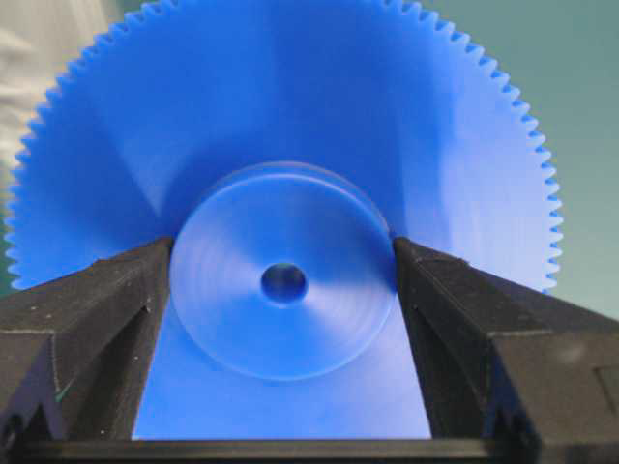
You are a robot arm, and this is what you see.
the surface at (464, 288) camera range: 121 millimeters
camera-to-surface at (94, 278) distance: 123 millimeters
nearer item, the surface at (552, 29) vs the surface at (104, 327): the surface at (104, 327)
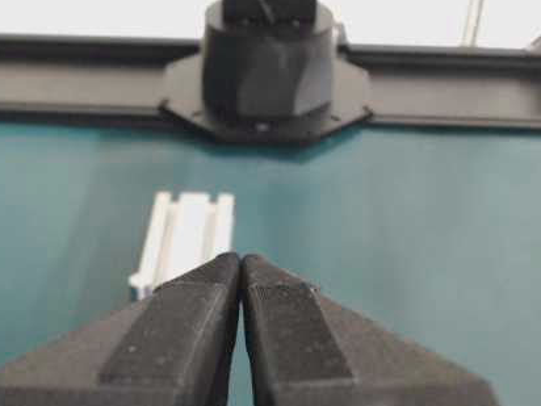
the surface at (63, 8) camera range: 1466 millimeters
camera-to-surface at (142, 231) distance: 676 millimeters
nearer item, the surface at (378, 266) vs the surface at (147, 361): the surface at (147, 361)
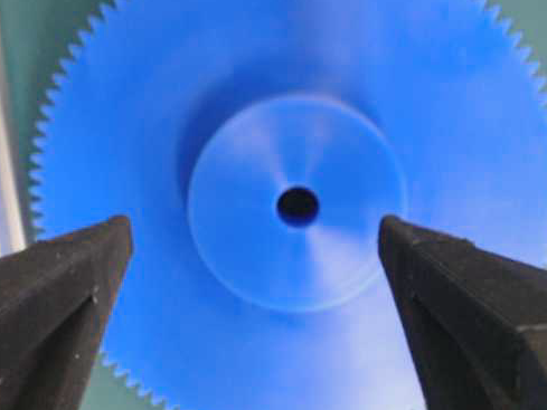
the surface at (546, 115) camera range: 205 millimeters
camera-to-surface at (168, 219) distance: 209 millimeters
